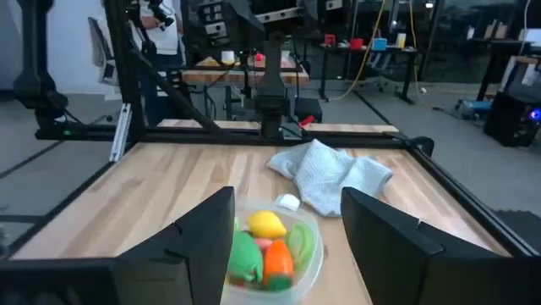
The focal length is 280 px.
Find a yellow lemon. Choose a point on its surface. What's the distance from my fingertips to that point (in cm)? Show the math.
Where the fingertips would meet: at (296, 198), depth ≈ 10.9 cm
Yellow lemon: at (265, 225), depth ≈ 40.3 cm
Forward = object depth − fingertip depth = 40.3 − 10.9 = 29.4 cm
Right of the fingertips ≈ -1.6 cm
Down from the fingertips ≈ 8.9 cm
Straight-line distance = √(forward² + right² + down²) = √(29.4² + (-1.6)² + 8.9²) = 30.8 cm
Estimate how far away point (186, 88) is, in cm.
186.3
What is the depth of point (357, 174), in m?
0.573
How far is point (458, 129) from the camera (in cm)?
339.0
